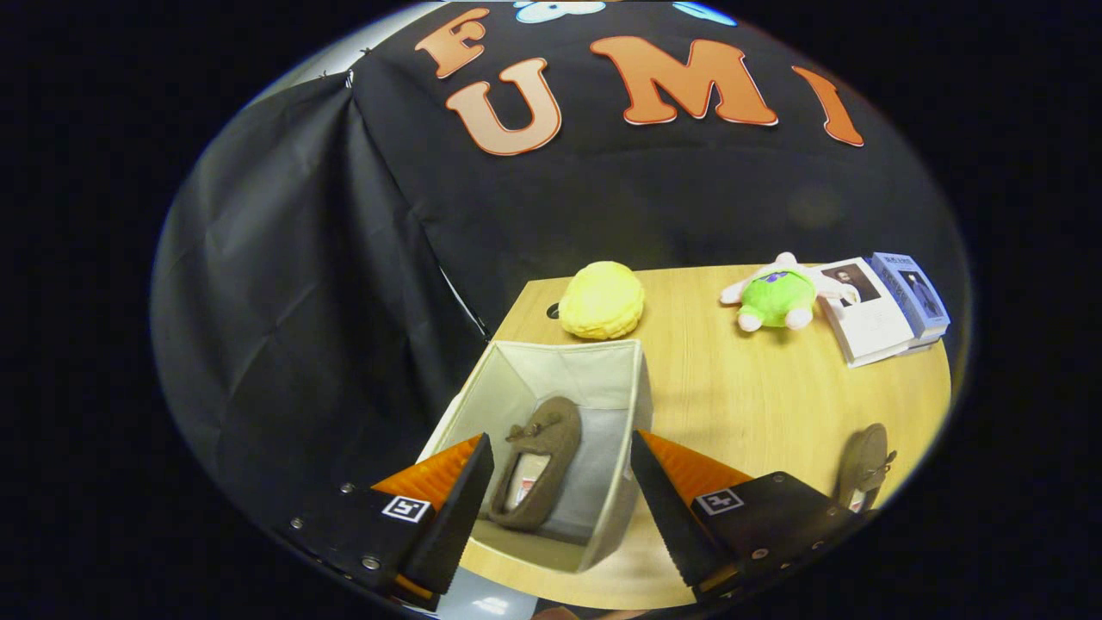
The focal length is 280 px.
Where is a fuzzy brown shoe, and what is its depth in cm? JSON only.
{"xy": [548, 427], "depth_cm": 34.4}
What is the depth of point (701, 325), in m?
0.464
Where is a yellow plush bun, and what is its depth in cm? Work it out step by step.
Position in the image: (603, 298)
Opposite edges: (560, 300), (643, 300)
Span in the image = 643 - 560 = 83 px
Actual span ≈ 14.6 cm
Depth = focal length · actual span / span in the image = 280 · 14.6 / 83 = 49.3 cm
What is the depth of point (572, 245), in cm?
75.4
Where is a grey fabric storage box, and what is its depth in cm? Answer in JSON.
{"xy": [526, 373], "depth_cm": 37.1}
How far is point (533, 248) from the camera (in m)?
0.808
